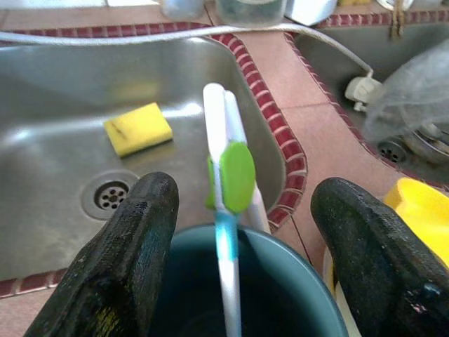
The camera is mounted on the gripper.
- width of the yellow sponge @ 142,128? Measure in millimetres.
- Roughly 92 mm.
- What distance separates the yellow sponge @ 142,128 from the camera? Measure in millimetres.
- Roughly 453 mm from the viewpoint.
